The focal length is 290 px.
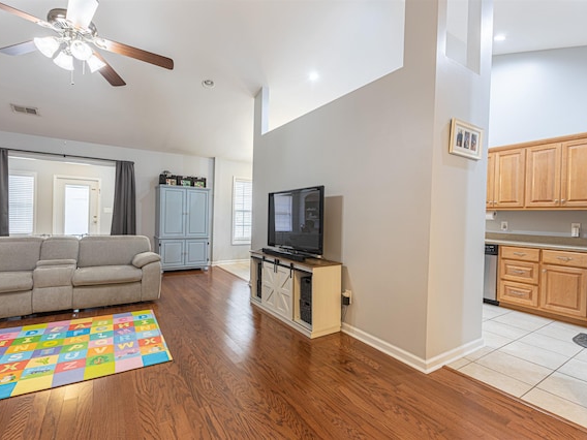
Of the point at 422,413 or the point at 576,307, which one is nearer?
the point at 422,413

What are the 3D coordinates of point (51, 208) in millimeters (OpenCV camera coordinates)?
(-5070, -250, 6140)

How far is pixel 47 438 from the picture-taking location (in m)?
1.53

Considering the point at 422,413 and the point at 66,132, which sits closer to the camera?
the point at 422,413

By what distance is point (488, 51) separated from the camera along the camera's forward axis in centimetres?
260

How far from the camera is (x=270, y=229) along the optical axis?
3925mm

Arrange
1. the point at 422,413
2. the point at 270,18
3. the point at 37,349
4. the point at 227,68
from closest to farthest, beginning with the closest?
the point at 422,413
the point at 37,349
the point at 270,18
the point at 227,68

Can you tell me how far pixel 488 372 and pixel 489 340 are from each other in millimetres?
717

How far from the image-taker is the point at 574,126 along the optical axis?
3.60 metres

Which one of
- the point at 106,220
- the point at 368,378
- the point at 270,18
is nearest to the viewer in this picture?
the point at 368,378

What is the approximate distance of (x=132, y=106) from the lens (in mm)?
4736

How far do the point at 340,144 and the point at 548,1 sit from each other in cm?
251

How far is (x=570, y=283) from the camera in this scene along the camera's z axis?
3198mm

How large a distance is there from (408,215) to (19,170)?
24.0 ft

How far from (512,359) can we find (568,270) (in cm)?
167

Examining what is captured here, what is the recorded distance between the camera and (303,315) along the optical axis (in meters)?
2.98

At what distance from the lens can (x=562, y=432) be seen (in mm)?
1571

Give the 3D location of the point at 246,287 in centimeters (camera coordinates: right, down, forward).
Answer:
(-78, 113, 482)

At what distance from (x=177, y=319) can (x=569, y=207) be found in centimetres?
485

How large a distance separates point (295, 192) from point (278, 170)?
0.82m

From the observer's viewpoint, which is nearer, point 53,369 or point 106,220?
point 53,369

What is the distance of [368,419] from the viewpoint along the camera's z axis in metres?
1.68

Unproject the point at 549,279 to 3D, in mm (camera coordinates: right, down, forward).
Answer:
(3041, 705, 3359)
